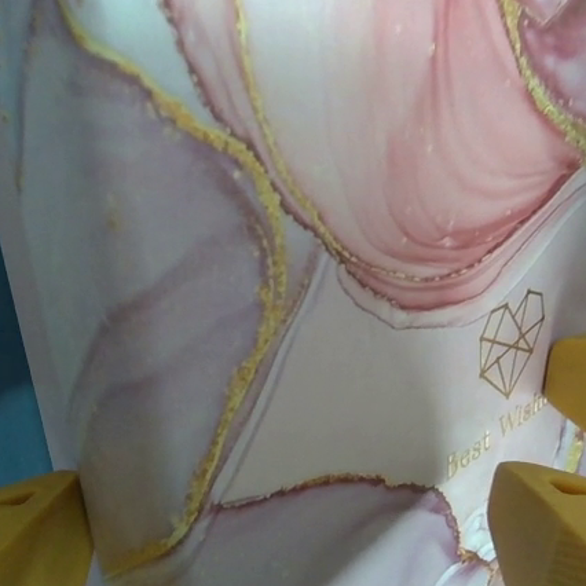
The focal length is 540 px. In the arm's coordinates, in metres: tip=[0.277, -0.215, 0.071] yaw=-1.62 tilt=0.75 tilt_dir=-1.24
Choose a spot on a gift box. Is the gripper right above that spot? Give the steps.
Gift box: at (303, 284)
Where the gripper would land: (288, 489)
Error right in the picture ~ -0.012 m (measured in the arm's xy plane; from this camera angle, the point appears right of the landing spot)
Error up in the picture ~ 0.040 m
Picture right, in the arm's axes = (cos(yaw), sin(yaw)) = (cos(-1.62), sin(-1.62)) = (-0.049, -0.999)
Picture up, in the arm's axes = (-sin(yaw), cos(yaw)) = (0.999, -0.049)
Move = error right * picture right + error up * picture up = -0.012 * (-0.049, -0.999) + 0.040 * (0.999, -0.049) = (0.041, 0.010) m
Goal = tip + move = (0.277, -0.215) + (0.041, 0.010) = (0.318, -0.205) m
Length of the move = sqrt(0.041**2 + 0.010**2) = 0.042 m
Lined up (within 0.02 m)? 0.042 >= 0.02, so no
